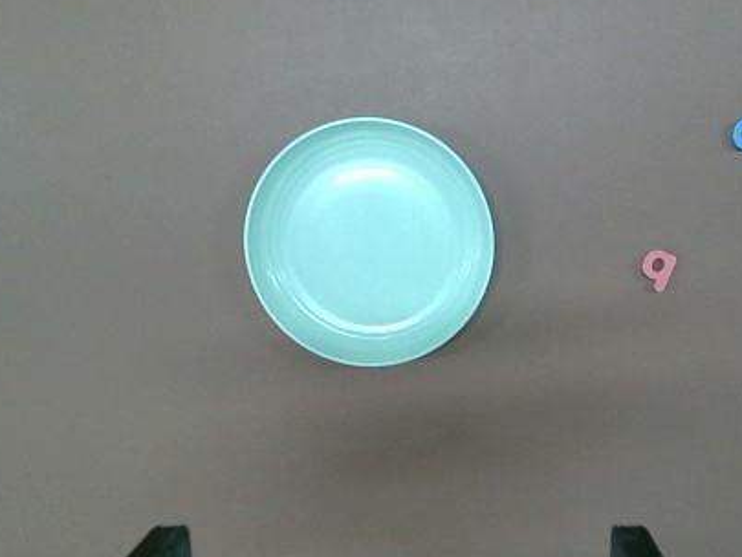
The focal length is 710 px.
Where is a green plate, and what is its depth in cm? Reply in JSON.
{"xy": [371, 231], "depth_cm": 58.0}
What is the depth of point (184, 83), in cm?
56.8
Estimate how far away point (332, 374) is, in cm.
60.3
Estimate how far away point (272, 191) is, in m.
0.565
